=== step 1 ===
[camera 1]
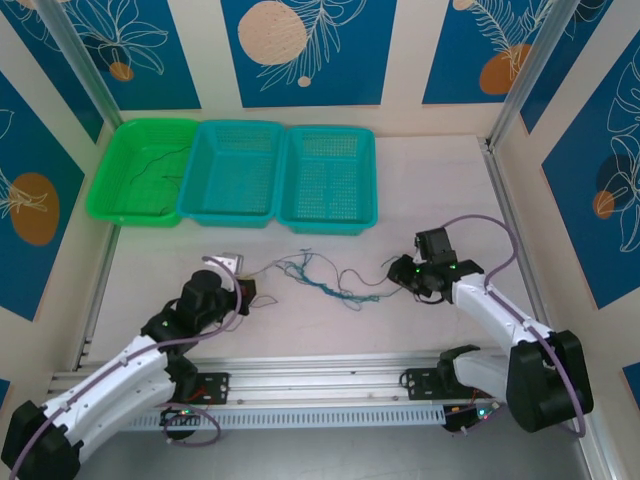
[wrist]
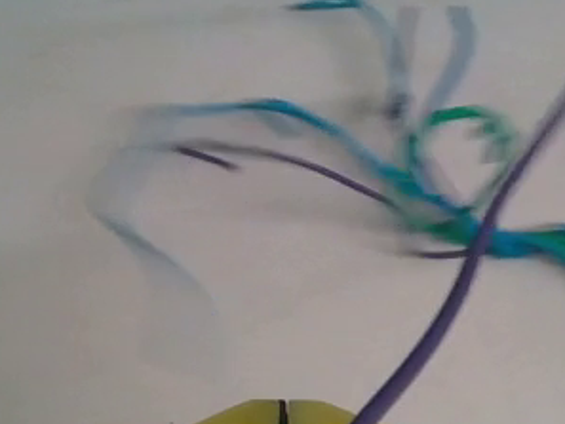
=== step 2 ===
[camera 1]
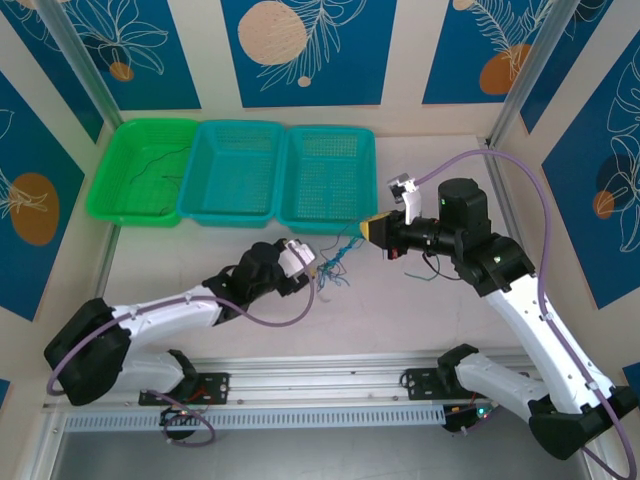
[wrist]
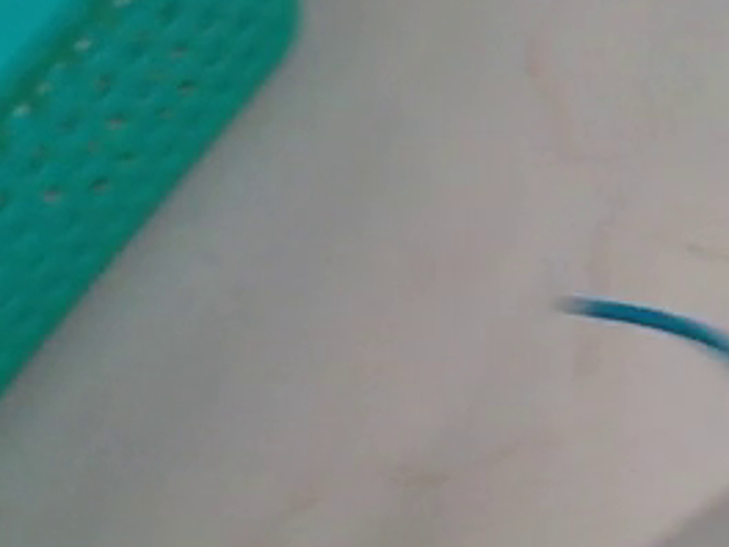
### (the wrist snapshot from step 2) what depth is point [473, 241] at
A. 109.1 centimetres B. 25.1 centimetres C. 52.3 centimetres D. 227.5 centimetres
B

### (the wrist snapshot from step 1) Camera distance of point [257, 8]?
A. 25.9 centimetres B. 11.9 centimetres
A

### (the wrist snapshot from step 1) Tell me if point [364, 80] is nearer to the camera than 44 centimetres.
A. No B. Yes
B

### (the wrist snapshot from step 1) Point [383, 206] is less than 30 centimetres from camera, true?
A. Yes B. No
A

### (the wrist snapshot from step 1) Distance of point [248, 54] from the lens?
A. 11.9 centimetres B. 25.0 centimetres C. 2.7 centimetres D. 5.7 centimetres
B

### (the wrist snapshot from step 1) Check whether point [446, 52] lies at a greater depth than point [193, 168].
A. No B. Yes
B

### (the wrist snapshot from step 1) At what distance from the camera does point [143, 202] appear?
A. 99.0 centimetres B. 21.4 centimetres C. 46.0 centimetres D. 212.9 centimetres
B

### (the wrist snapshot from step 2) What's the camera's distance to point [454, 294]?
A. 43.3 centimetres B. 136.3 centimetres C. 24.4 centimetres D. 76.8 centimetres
C

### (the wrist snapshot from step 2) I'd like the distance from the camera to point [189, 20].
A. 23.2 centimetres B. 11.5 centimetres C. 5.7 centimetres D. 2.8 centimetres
A

